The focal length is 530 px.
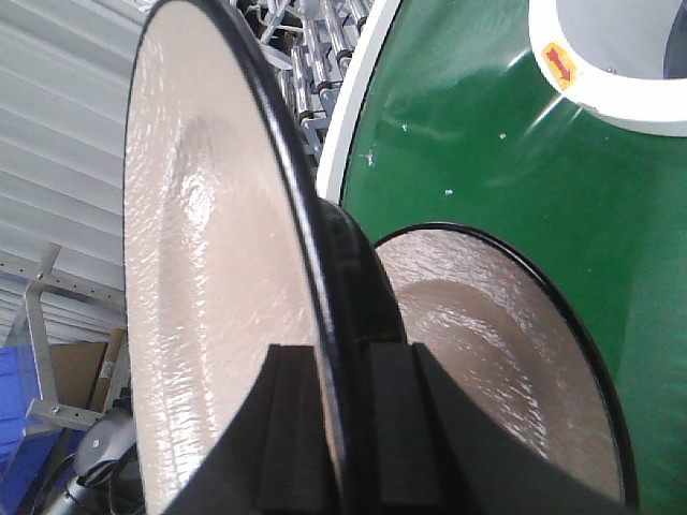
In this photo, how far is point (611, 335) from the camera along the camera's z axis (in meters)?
0.485

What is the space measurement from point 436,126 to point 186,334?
2.215 feet

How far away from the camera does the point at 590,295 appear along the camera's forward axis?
51.6cm

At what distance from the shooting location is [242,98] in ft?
0.490

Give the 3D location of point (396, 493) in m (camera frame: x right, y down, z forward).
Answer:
(0.007, 0.035, 0.074)

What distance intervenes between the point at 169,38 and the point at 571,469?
21.4 cm

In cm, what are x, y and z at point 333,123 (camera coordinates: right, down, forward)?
(-1.8, -22.3, 99.4)

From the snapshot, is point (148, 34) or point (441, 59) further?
point (441, 59)

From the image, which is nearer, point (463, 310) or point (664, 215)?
point (463, 310)

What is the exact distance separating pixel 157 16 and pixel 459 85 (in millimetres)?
715

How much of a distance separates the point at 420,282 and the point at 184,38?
0.169 meters

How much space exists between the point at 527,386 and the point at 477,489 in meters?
0.172

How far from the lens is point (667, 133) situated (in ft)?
1.607

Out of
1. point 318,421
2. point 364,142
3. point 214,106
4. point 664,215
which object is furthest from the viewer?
point 364,142

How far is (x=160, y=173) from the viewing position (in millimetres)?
231

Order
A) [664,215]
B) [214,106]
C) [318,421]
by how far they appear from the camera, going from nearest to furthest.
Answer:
[318,421] → [214,106] → [664,215]

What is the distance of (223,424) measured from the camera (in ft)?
0.727

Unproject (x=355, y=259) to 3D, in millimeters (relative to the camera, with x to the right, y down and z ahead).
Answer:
(3, 4, 118)

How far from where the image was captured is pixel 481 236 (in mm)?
251

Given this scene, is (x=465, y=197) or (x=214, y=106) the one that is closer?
(x=214, y=106)

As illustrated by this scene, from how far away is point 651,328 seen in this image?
18.04 inches

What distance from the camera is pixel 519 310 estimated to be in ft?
0.768

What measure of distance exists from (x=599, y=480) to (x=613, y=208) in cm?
39.3
